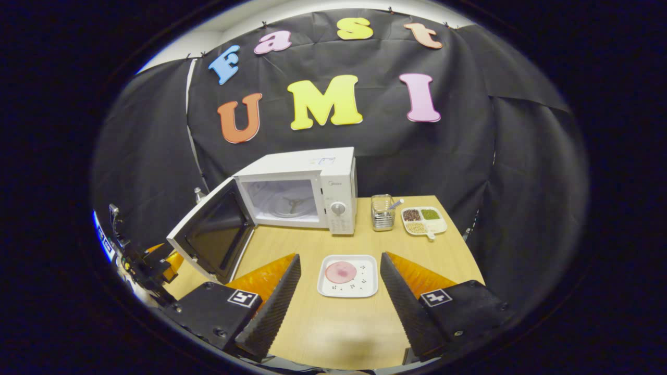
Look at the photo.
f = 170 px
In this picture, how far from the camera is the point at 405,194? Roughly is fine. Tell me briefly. Maybe 87 cm.
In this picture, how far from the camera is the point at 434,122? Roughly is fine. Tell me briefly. Maybe 66 cm.
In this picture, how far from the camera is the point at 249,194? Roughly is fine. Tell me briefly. Maybe 61 cm.
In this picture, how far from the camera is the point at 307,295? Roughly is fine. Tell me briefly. Maybe 35 cm.
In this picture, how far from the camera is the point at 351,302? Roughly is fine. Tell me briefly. Maybe 31 cm.
